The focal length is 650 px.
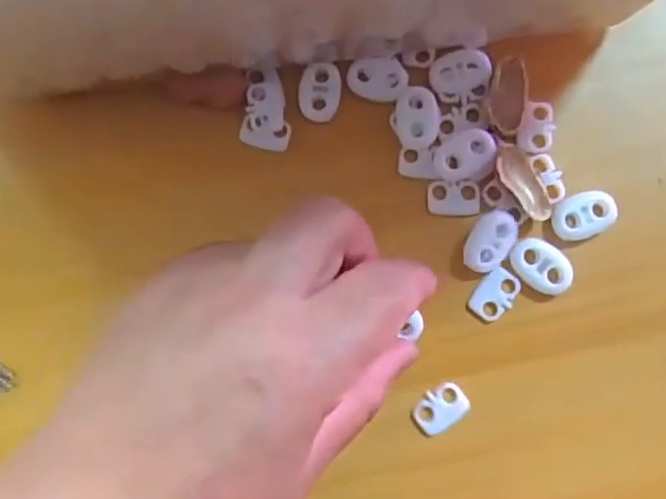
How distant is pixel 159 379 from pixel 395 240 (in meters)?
0.102

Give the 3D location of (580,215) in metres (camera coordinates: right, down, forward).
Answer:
(0.086, -0.012, 0.224)

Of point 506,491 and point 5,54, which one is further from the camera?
point 506,491

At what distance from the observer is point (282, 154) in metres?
0.237

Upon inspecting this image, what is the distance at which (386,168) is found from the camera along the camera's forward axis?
0.234 meters

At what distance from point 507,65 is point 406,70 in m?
0.036

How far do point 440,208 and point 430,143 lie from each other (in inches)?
0.93

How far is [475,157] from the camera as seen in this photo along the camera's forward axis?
0.739 feet

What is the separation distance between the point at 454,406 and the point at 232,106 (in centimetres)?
13.3

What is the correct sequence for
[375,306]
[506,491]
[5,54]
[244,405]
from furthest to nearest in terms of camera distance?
[506,491] → [5,54] → [375,306] → [244,405]

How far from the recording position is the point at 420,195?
232mm

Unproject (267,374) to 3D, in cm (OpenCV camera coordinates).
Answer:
(-1.6, 3.0, 15.6)

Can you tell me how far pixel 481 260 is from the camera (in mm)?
222

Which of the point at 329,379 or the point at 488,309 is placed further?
the point at 488,309

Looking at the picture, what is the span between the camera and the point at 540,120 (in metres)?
0.230

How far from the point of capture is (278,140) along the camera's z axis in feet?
0.775

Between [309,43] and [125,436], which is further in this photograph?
[309,43]

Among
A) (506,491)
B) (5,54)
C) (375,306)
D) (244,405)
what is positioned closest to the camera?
(244,405)

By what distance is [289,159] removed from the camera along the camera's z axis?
237 mm

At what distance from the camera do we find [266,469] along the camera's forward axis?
160 mm

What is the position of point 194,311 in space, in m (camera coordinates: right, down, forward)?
(-0.036, 0.016, 0.167)

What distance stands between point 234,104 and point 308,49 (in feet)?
0.112

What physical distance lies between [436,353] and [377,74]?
0.103 meters
